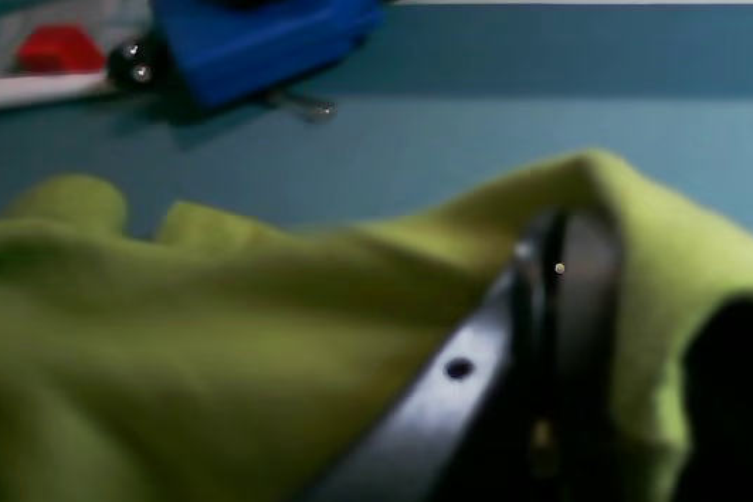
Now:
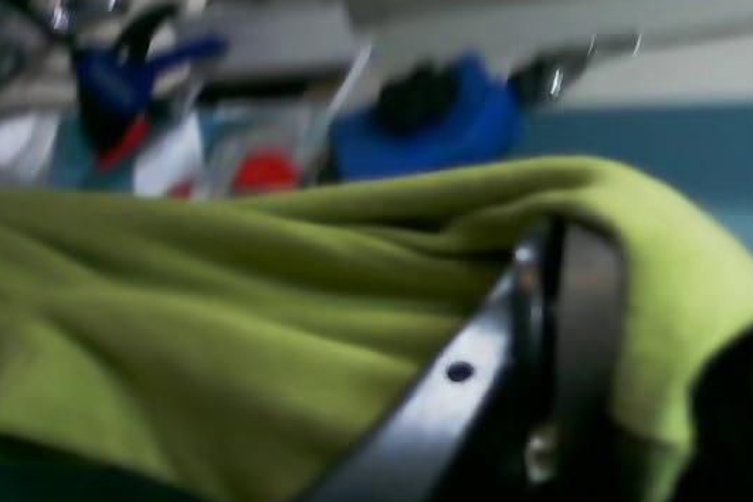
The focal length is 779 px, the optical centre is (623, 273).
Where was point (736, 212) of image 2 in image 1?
[608, 100]
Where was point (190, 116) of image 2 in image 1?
out of view
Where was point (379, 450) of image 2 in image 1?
on the gripper
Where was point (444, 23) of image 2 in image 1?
out of view
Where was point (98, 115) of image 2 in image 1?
out of view
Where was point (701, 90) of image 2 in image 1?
out of view
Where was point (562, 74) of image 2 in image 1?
out of view
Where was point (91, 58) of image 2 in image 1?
out of view
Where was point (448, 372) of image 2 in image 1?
on the gripper
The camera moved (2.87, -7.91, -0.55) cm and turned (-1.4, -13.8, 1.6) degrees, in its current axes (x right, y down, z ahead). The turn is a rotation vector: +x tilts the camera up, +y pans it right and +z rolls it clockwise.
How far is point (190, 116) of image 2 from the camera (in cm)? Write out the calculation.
Same point in image 1: out of view, so can't triangulate
Estimated depth ≈ 70.5 cm
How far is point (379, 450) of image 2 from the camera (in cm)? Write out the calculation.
Same point in image 1: it moves with the camera, so can't triangulate
Estimated depth ≈ 7.1 cm
